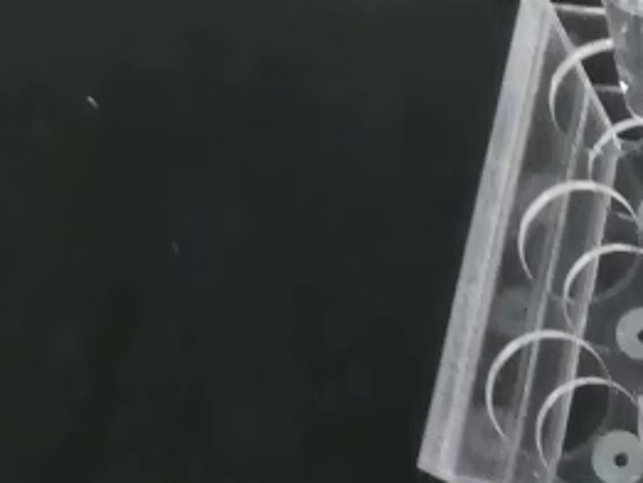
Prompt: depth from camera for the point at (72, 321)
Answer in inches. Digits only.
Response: 13.6

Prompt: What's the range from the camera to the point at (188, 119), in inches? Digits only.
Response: 13.8

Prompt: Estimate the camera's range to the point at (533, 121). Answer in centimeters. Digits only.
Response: 24.5

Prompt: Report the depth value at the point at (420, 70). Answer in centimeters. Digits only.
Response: 33.4

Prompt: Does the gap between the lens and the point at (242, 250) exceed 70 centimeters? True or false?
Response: False

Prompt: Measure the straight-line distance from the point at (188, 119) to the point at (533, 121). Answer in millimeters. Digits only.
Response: 124

